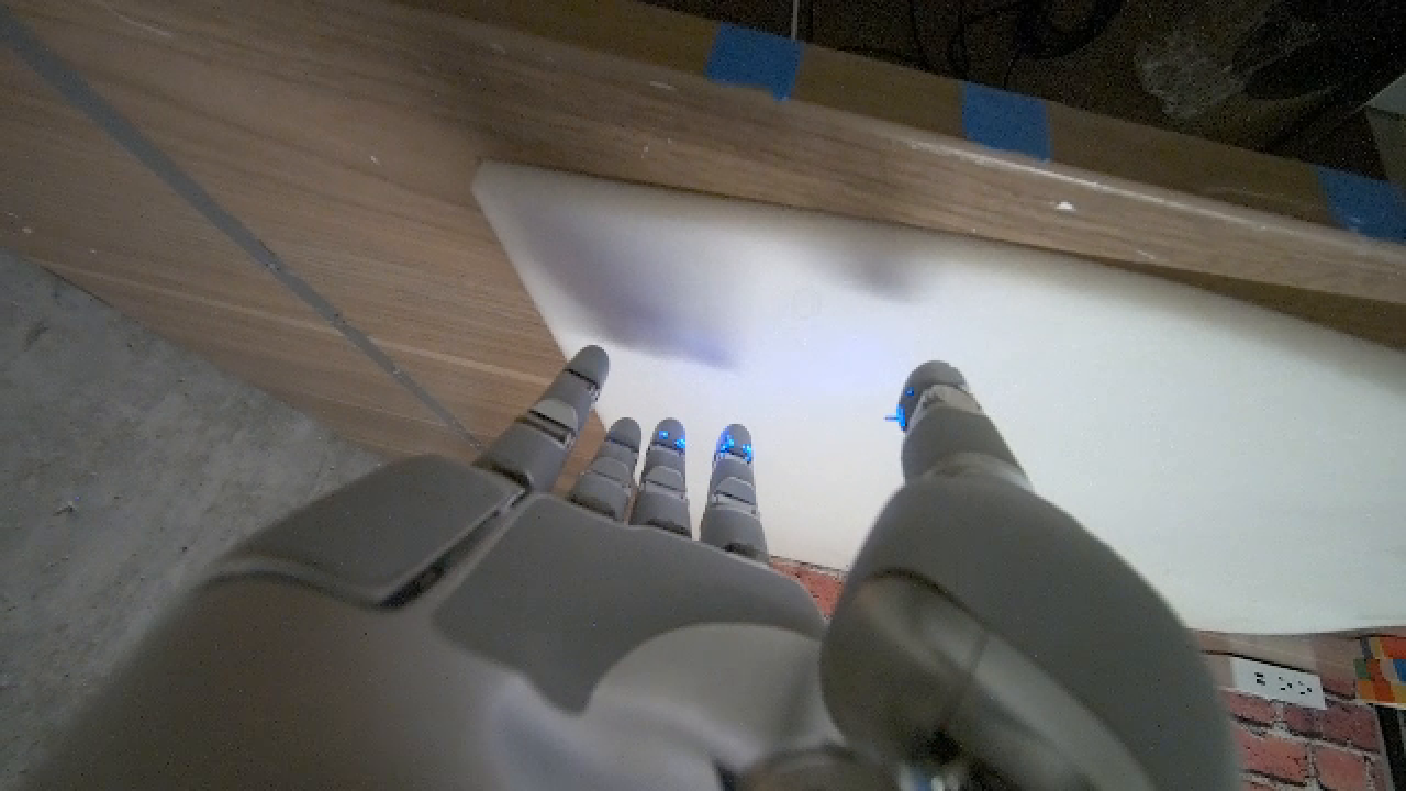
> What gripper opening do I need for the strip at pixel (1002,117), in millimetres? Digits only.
13
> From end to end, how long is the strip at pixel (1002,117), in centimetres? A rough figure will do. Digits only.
2
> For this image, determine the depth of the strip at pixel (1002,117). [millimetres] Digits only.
124
